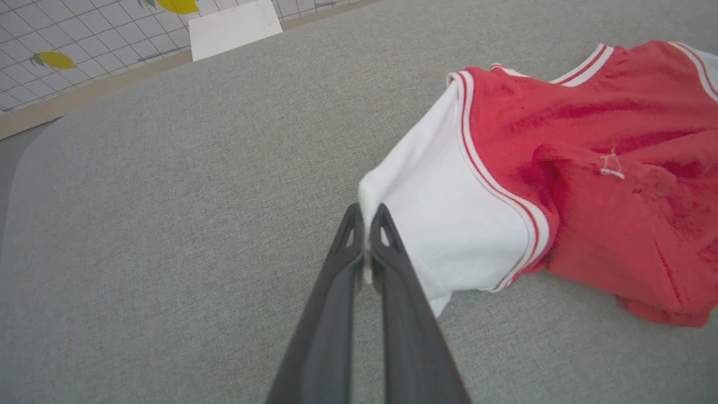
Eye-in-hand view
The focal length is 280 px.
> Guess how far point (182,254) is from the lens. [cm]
I'd say 20.7 centimetres.
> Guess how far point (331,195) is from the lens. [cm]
I'd say 21.7 centimetres.
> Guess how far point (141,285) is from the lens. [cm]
I'd say 20.1 centimetres.
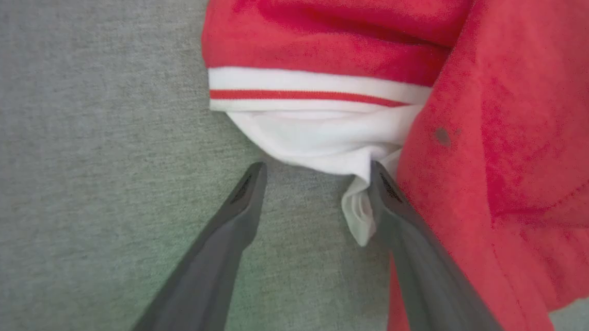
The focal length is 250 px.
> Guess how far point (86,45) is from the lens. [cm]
I'd say 9.8 centimetres.
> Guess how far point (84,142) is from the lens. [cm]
I'd say 9.6 centimetres.
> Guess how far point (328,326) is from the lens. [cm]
I'd say 10.6 centimetres.
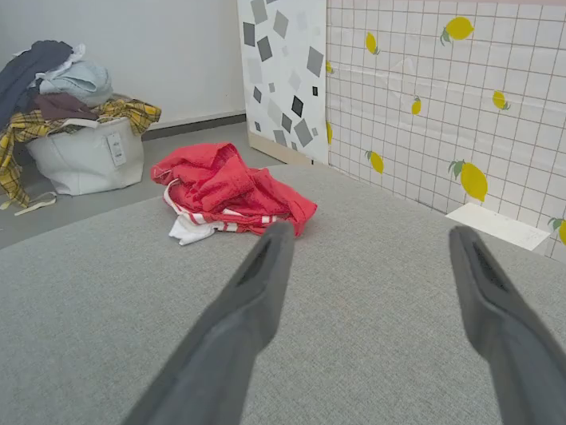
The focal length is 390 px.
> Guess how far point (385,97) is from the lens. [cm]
I'd say 110.1 centimetres.
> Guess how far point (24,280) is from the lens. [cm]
I'd say 43.7 centimetres.
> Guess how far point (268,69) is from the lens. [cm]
I'd say 153.9 centimetres.
